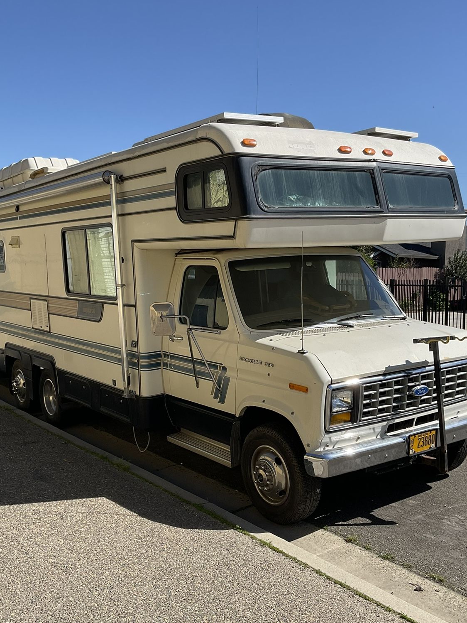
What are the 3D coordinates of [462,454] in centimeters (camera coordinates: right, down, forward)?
(215, 135, 599)

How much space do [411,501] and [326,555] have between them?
1314 mm

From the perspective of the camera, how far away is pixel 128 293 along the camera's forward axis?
6.22 m

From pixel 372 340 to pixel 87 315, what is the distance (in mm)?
3298

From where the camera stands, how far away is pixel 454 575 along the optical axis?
427 centimetres

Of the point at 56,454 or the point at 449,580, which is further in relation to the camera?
the point at 56,454

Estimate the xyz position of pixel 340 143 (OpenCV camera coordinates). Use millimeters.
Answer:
(883, -1391, 5399)

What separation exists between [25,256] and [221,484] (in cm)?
420

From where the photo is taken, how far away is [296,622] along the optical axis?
141 inches

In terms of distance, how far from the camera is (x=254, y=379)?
503cm

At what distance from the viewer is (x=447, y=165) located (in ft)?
20.4

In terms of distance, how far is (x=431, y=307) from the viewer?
20.7m

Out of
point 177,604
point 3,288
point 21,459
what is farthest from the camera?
point 3,288

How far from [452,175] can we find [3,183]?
607cm

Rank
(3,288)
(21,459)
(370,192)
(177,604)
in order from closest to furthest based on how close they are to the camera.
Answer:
(177,604), (370,192), (21,459), (3,288)

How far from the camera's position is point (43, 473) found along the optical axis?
629cm

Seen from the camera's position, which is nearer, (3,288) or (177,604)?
(177,604)

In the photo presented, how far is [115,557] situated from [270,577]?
110 cm

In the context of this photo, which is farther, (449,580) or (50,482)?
(50,482)

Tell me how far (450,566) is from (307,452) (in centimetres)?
126

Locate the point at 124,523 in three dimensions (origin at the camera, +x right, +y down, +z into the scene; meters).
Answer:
(-0.85, 1.65, 5.01)

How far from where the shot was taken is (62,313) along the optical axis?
7.60 meters

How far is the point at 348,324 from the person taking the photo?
5.49 m
